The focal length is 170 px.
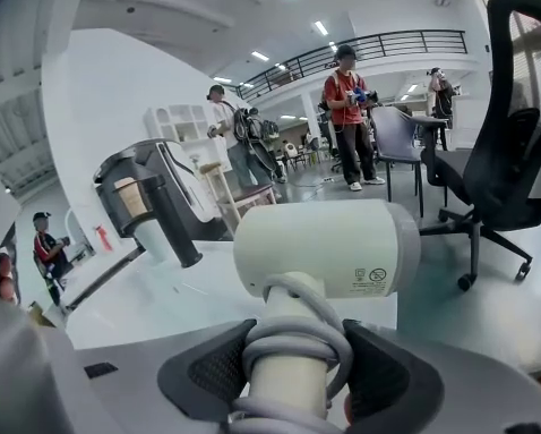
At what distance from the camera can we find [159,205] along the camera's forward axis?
0.282m

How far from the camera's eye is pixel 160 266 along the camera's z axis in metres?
0.379

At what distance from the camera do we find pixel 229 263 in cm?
28.8

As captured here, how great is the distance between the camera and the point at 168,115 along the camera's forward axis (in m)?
2.201

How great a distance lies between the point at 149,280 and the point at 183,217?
103.2 cm

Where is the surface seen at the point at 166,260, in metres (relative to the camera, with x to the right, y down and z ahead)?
(-0.263, 0.102, 0.399)

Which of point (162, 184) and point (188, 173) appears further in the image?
point (188, 173)

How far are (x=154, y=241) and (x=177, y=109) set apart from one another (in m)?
2.845

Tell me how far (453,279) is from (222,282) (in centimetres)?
89.7

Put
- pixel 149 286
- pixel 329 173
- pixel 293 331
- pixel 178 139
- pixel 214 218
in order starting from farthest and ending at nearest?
pixel 329 173 → pixel 178 139 → pixel 214 218 → pixel 149 286 → pixel 293 331

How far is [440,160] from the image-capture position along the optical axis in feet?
1.571

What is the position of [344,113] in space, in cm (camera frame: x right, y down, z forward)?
(76.7, -115.2, 162.0)

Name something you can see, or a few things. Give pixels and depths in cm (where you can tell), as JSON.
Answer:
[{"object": "cord-wrapped handle", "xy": [291, 377]}, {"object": "barrel", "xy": [323, 247], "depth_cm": 9.8}]

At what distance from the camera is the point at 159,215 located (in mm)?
287

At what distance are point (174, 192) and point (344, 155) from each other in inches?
69.38

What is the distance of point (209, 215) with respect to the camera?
1.524 meters

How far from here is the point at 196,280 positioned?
0.904ft
